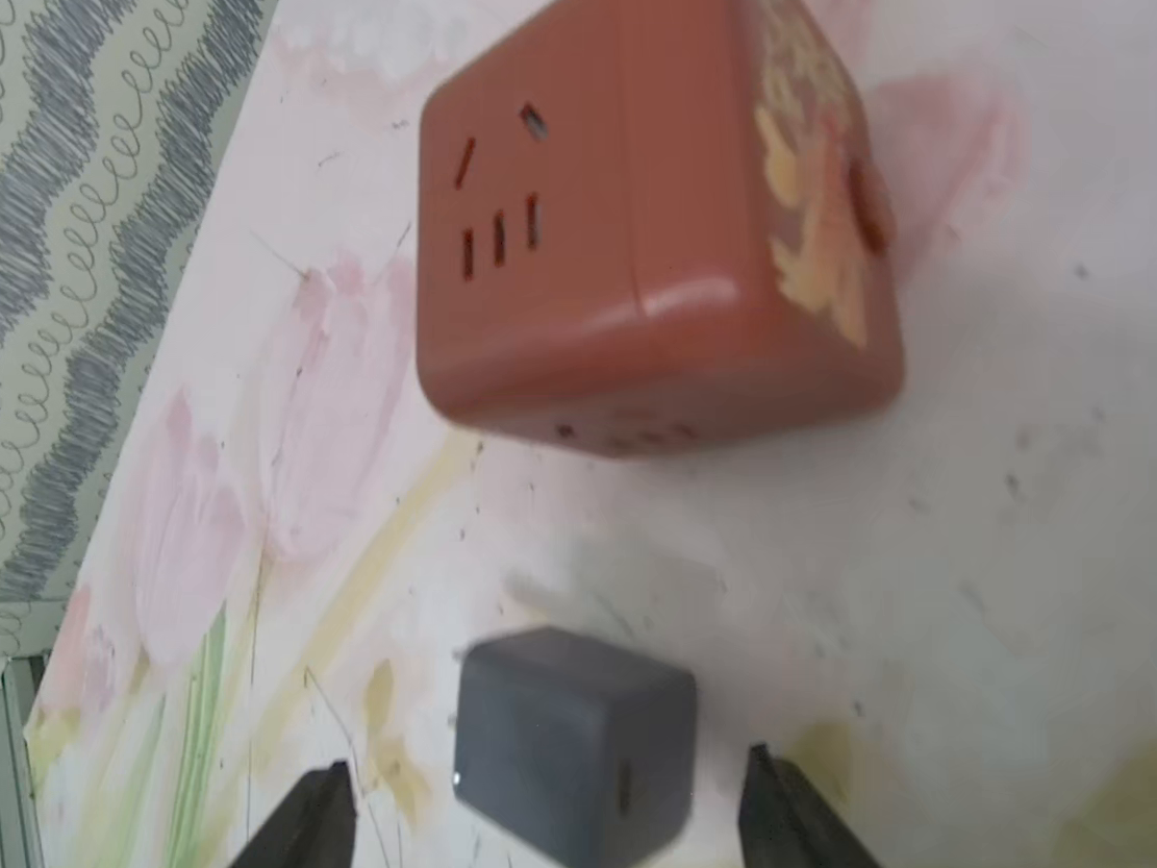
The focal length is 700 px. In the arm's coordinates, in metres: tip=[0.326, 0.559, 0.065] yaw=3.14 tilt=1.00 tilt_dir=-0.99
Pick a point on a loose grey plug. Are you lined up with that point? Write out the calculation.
Loose grey plug: at (575, 754)
Going straight down, the gripper lands at: (621, 784)
Offset right in the picture ≈ -0.006 m
Offset up in the picture ≈ 0.003 m
Picture right, in the arm's axes = (cos(yaw), sin(yaw)) = (cos(3.14), sin(3.14)) = (-1.000, 0.002)
Picture up, in the arm's axes = (-sin(yaw), cos(yaw)) = (-0.002, -1.000)
Move = offset right × picture right + offset up × picture up = -0.006 × (-1.000, 0.002) + 0.003 × (-0.002, -1.000) = (0.006, -0.003) m
Goal = tip + move = (0.326, 0.559) + (0.006, -0.003) = (0.332, 0.556) m
Length of the move = √(0.006² + (-0.003)²) = 0.007 m
Lined up (within 0.02 m)? 0.007 < 0.02, so yes
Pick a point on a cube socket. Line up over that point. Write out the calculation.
Cube socket: at (653, 178)
Going straight down, the gripper lands at: (621, 784)
Offset right in the picture ≈ 0.033 m
Offset up in the picture ≈ 0.067 m
Picture right, in the arm's axes = (cos(yaw), sin(yaw)) = (cos(3.14), sin(3.14)) = (-1.000, 0.002)
Picture up, in the arm's axes = (-sin(yaw), cos(yaw)) = (-0.002, -1.000)
Move = offset right × picture right + offset up × picture up = 0.033 × (-1.000, 0.002) + 0.067 × (-0.002, -1.000) = (-0.033, -0.067) m
Goal = tip + move = (0.326, 0.559) + (-0.033, -0.067) = (0.293, 0.492) m
Length of the move = √((-0.033)² + (-0.067)²) = 0.075 m
Lined up before moving (within 0.02 m)? 0.075 ≥ 0.02, so no
